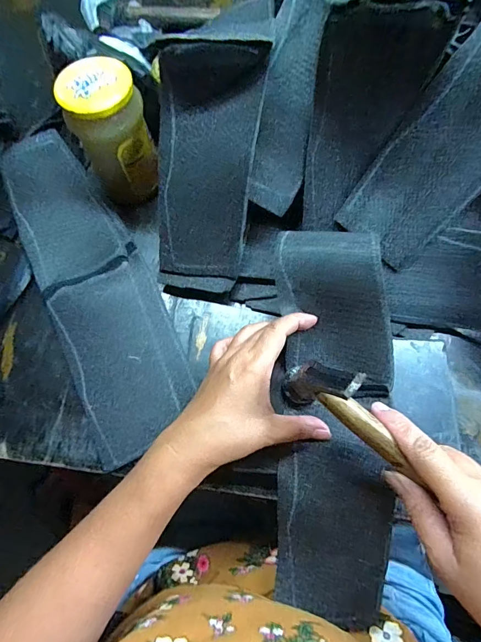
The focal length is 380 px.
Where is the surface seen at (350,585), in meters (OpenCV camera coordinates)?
(0.091, 0.219, 0.312)

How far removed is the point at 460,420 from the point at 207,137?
1.154 feet

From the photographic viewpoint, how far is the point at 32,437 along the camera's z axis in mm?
365

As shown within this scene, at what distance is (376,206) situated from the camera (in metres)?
0.359

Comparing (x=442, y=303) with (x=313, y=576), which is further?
(x=442, y=303)

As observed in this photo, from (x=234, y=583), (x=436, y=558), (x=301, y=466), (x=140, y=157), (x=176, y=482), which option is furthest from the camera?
(x=140, y=157)

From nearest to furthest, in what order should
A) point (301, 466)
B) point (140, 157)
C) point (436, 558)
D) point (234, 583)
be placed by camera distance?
point (436, 558)
point (301, 466)
point (234, 583)
point (140, 157)

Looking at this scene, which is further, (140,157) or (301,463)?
(140,157)

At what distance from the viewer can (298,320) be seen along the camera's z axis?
33.0 cm

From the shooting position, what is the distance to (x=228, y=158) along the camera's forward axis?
13.60 inches

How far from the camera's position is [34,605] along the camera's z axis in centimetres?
25.9

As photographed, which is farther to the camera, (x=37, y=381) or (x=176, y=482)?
(x=37, y=381)

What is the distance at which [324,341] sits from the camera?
349mm

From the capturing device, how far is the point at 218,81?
31.7cm

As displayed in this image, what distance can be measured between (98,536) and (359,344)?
0.258 meters

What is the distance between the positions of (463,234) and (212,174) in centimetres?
23.9

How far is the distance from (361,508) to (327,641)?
0.302 ft

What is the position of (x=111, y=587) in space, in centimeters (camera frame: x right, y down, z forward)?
(-9.3, 19.3, 27.2)

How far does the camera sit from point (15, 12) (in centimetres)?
60.9

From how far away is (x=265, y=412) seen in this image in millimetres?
309

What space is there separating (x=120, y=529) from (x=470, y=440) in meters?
0.313

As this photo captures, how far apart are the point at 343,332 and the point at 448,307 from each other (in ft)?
0.385

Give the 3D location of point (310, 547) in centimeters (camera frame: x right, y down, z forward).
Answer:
(6.0, 19.3, 32.1)
